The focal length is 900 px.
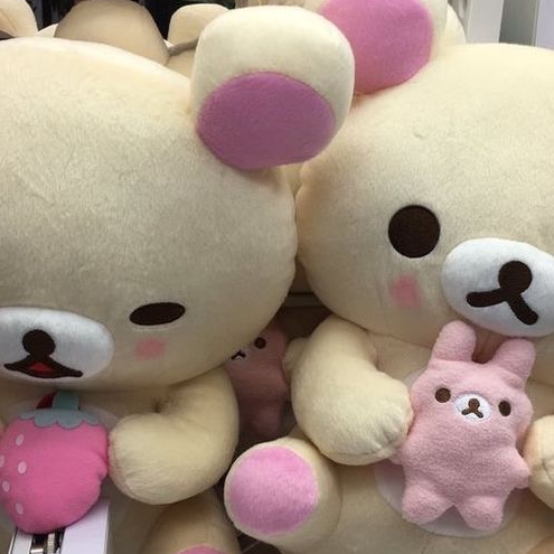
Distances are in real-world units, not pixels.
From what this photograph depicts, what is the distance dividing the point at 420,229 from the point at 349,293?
10 cm

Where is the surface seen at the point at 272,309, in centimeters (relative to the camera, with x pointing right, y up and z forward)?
(0, -3, 79)

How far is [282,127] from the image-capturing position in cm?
65

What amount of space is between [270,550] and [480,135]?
50cm

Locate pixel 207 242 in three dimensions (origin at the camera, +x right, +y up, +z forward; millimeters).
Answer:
(-54, 27, 699)

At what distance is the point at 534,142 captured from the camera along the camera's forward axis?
73 centimetres

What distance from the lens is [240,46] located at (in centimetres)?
63

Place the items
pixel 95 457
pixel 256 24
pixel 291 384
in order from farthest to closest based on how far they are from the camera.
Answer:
pixel 291 384 → pixel 95 457 → pixel 256 24

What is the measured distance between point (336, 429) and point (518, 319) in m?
0.17

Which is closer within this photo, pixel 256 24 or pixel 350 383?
pixel 256 24

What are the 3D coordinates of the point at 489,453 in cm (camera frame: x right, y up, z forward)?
(17, -14, 70)

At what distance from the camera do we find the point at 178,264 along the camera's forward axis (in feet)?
2.29

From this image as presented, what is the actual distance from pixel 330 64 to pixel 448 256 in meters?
0.19

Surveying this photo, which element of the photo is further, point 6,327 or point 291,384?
point 291,384

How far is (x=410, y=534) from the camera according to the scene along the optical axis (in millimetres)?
784

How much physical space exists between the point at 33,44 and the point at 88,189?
140 mm

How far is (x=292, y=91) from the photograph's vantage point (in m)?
0.63

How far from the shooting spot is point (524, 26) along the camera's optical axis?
3.44 feet

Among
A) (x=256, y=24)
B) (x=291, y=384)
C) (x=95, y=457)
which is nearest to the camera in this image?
(x=256, y=24)

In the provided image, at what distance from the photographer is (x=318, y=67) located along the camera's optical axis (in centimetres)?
63

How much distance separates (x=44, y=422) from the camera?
29.8 inches

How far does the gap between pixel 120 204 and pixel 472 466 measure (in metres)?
0.34

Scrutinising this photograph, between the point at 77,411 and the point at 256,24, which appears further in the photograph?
the point at 77,411
